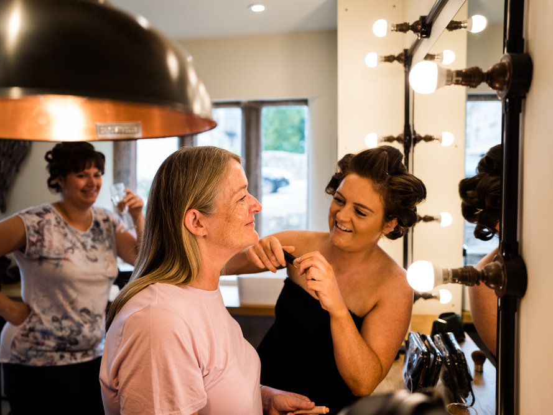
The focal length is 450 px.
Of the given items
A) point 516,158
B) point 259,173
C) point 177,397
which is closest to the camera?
point 516,158

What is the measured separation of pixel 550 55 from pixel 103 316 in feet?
6.42

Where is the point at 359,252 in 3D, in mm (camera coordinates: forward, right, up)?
(1432, 265, -142)

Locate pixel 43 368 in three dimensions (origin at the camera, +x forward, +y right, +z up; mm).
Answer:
(1839, -961, -661)

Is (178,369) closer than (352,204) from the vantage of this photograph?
Yes

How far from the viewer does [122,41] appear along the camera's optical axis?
22.9 inches

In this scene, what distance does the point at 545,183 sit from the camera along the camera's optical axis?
25.7 inches

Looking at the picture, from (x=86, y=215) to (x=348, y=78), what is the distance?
1924 millimetres

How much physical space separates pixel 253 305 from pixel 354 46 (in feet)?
6.13

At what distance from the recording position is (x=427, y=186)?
174 centimetres

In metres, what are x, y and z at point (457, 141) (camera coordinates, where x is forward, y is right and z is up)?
(1.24, 0.50, 0.18)

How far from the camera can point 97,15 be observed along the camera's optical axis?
583 millimetres

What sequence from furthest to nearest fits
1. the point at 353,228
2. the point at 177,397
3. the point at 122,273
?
the point at 122,273
the point at 353,228
the point at 177,397

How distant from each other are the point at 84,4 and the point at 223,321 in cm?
80

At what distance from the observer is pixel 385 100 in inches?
118

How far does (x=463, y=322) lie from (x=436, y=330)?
0.95 ft

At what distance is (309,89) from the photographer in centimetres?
379

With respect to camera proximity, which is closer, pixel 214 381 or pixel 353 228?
pixel 214 381

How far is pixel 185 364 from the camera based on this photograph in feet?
3.03

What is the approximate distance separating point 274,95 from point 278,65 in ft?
0.82

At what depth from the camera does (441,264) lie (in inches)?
60.0

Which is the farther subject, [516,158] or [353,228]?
[353,228]

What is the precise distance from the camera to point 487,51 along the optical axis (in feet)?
3.02
